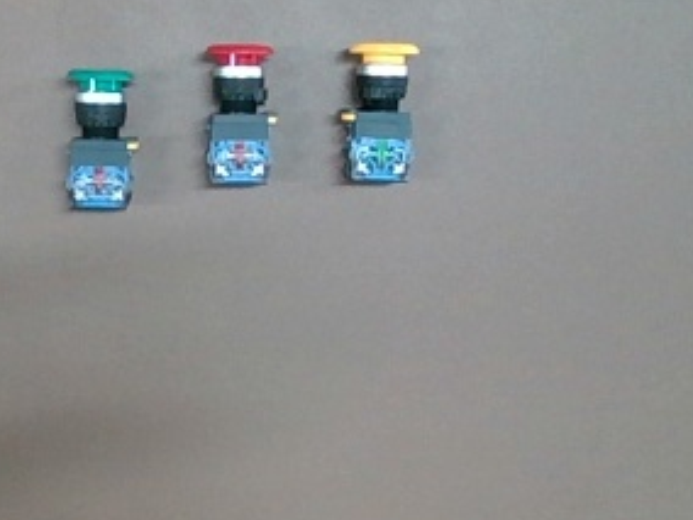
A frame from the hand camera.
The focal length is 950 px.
distance camera the spot at 79,79
I need it in centimetres. 51.5
quick q: the spot at 677,286 farther from cam than the spot at 257,52? Yes.
Report the depth value at the spot at 301,194. I need it in centimetres. 57.4
How far is the spot at 491,394 from where the picture was taken (centimetres)? 61.0
